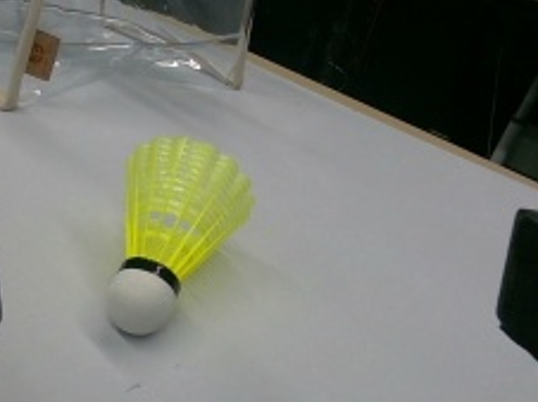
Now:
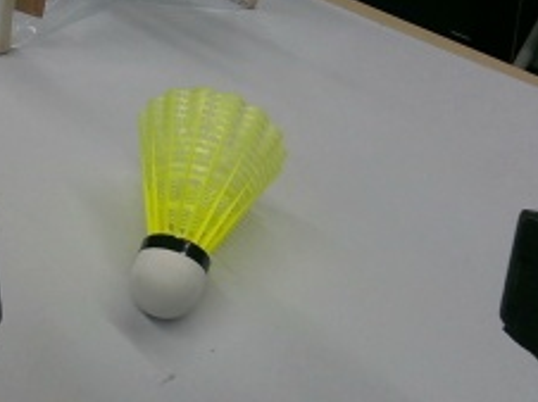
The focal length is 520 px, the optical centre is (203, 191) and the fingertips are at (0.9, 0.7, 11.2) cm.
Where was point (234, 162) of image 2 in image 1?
[206, 201]
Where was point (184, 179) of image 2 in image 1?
[161, 212]
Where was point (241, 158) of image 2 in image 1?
[213, 198]
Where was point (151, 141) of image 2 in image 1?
[135, 181]
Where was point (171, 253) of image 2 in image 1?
[146, 274]
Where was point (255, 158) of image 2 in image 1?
[225, 199]
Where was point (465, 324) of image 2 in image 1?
[428, 356]
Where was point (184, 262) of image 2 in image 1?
[157, 283]
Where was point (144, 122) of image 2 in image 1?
[130, 165]
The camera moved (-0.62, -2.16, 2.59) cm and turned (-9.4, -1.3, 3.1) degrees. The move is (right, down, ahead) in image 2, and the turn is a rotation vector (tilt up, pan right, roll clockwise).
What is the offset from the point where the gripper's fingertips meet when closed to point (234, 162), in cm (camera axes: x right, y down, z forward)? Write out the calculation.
In image 1: (206, 201)
Lens distortion: small
Corrected for the turn = (206, 201) rotated by (9.4, 1.3, -3.1) degrees = (216, 115)
Disparity in y = 115 − 162 = -47 px
Pixels from centre = 115 − 191 = -76 px
Depth = (focal length × move down − pixels from centre × move ahead) ÷ disparity = (520 × (-2.16) − (-76) × 2.59) ÷ (-47) = (-1123.2 − (-196.84)) ÷ (-47) = -926.36 ÷ (-47) = 19.7 cm
Right of the camera = (x − centre x) × depth ÷ focal length = (234 − 203) × 19.7 ÷ 520 = 1.2 cm
Down from the camera = (y − centre y) × depth ÷ focal length = (162 − 191) × 19.7 ÷ 520 = -1.1 cm
Offset = (right, down, depth) − fingertips = (1.2, -1.1, 19.7) − (0.9, 0.7, 11.2) = (0.3, -1.8, 8.5) cm
Between the fingers? no
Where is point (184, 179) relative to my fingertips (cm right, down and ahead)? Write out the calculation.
In image 1: (161, 212)
Lens distortion: small
Corrected for the turn = (161, 212) rotated by (9.4, 1.3, -3.1) degrees = (172, 128)
Disparity in y = 128 − 179 = -51 px
Pixels from centre = 128 − 191 = -63 px
Depth = (focal length × move down − pixels from centre × move ahead) ÷ disparity = (520 × (-2.16) − (-63) × 2.59) ÷ (-51) = (-1123.2 − (-163.17)) ÷ (-51) = -960.03 ÷ (-51) = 18.8 cm
Right of the camera = (x − centre x) × depth ÷ focal length = (184 − 203) × 18.8 ÷ 520 = -0.7 cm
Down from the camera = (y − centre y) × depth ÷ focal length = (179 − 191) × 18.8 ÷ 520 = -0.4 cm
Offset = (right, down, depth) − fingertips = (-0.7, -0.4, 18.8) − (0.9, 0.7, 11.2) = (-1.6, -1.1, 7.6) cm
Between the fingers? no
